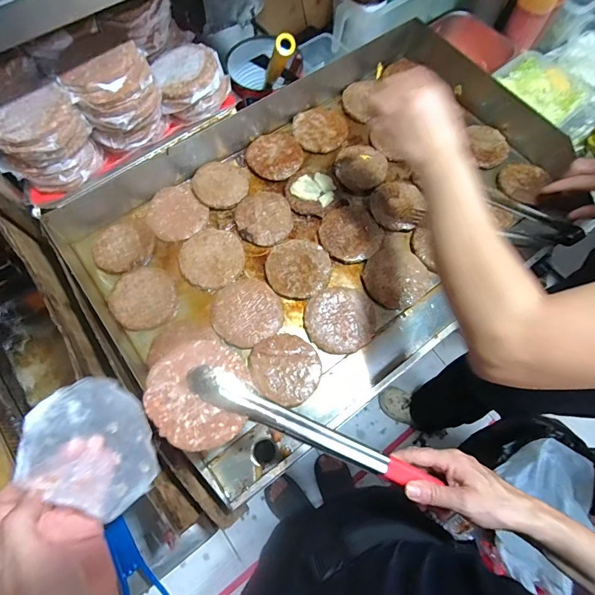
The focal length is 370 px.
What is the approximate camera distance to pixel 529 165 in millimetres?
637

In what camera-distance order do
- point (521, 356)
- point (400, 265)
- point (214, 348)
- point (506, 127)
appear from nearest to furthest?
point (521, 356) → point (214, 348) → point (400, 265) → point (506, 127)

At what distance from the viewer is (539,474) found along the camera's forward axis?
73.5 cm

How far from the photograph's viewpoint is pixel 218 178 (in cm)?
61.7

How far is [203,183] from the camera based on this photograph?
2.004 feet

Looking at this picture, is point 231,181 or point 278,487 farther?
point 278,487

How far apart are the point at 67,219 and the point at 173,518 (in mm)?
461

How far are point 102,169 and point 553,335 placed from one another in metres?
0.595

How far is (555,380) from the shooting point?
29.5 cm

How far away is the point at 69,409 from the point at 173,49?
20.60 inches

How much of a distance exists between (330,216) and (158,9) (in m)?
0.379

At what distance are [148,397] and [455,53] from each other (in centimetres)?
72.9

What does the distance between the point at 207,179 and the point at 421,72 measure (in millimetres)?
351

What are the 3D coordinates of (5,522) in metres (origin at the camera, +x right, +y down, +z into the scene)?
(-0.203, 0.157, 0.260)

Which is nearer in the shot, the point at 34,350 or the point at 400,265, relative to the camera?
the point at 400,265

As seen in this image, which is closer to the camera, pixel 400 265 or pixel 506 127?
pixel 400 265

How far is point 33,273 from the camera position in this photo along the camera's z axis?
49.6 cm

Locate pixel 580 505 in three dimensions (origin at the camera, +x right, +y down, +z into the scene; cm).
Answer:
(54.6, 40.1, 72.1)

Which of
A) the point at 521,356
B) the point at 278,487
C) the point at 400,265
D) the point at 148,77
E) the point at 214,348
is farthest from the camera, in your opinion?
the point at 278,487

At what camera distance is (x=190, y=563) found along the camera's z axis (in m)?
1.142

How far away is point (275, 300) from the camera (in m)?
0.557

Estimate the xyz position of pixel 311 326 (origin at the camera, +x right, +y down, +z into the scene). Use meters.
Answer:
(0.020, 0.043, 0.546)

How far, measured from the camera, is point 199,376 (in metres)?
0.378
